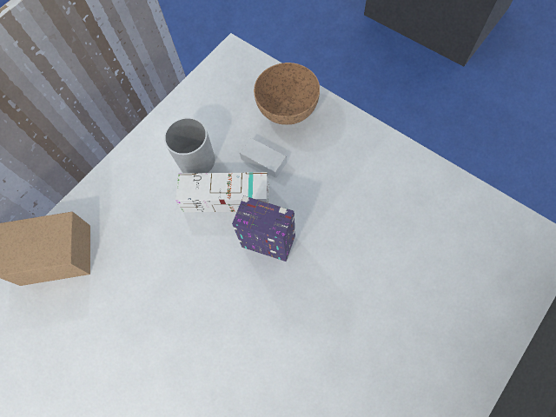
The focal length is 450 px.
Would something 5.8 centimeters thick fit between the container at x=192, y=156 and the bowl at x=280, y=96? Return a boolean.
true

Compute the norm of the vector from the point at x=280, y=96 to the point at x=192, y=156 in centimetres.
24.3 centimeters

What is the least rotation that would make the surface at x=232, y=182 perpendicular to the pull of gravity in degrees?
0 degrees

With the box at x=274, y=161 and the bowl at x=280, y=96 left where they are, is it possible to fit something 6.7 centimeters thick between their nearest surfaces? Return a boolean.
false

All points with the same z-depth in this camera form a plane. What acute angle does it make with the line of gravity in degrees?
67 degrees

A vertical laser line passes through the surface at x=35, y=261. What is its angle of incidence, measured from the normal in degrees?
0 degrees

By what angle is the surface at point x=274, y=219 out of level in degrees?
0 degrees

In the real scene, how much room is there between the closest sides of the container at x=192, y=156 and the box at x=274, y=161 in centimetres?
5.0 centimeters

